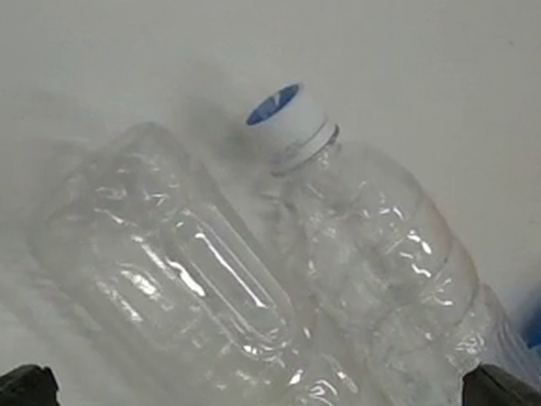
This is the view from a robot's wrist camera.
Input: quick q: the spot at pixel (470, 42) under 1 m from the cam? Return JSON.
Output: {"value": true}
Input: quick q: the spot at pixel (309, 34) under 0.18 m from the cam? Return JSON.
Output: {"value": false}
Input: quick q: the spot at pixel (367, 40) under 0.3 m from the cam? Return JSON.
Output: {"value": false}
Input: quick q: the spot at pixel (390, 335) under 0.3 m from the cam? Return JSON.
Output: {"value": false}
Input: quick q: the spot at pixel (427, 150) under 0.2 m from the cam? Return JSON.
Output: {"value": false}
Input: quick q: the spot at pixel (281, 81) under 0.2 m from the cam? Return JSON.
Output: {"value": false}
